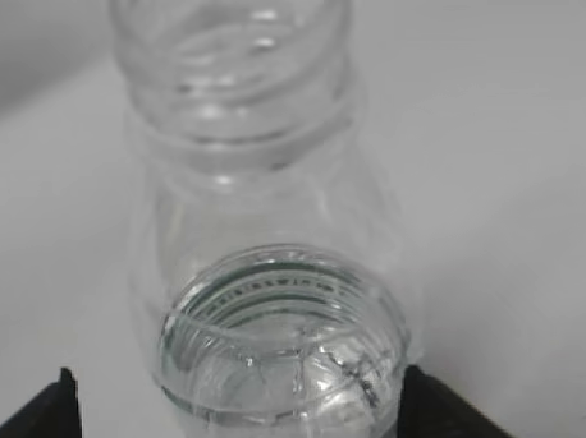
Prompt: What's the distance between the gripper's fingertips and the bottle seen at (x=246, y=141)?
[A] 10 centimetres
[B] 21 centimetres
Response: [B] 21 centimetres

